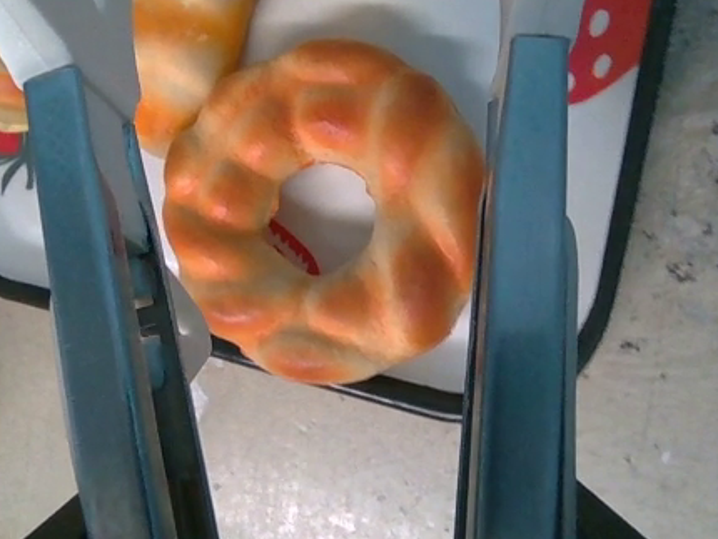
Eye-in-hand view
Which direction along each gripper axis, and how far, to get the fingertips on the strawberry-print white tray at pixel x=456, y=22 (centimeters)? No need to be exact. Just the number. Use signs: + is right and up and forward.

[4, 4, 15]

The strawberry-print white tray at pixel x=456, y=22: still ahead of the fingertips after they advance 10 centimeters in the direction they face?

yep

